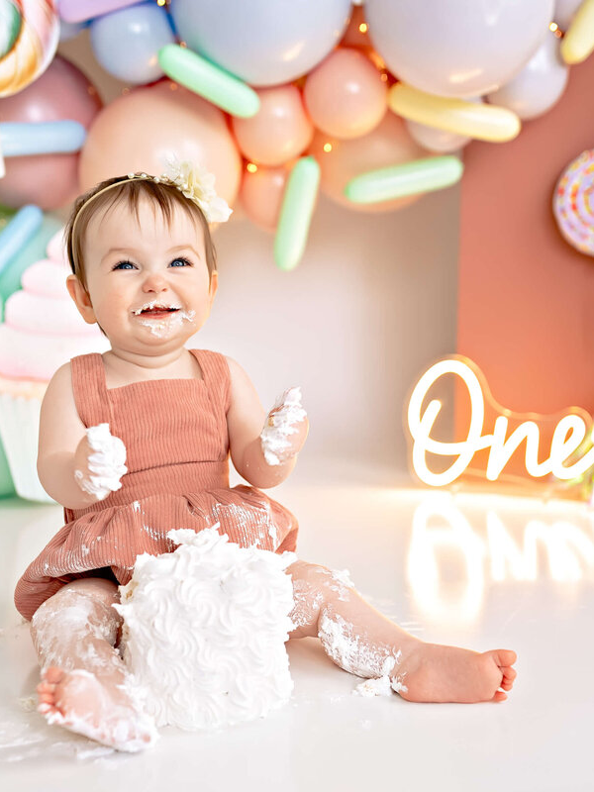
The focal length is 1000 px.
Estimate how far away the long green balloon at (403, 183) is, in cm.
234.2
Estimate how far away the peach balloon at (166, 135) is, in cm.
228.7
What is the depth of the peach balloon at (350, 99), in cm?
227.9
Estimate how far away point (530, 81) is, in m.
2.307
